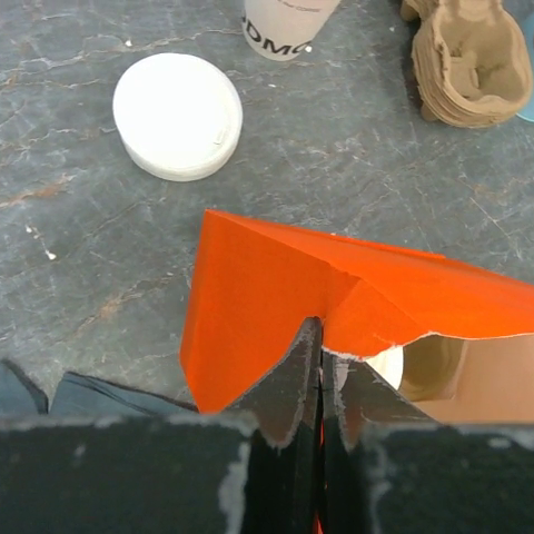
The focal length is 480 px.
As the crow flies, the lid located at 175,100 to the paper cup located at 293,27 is 11 cm.
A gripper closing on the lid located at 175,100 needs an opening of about 9 cm.
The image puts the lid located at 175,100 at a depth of 36 cm.
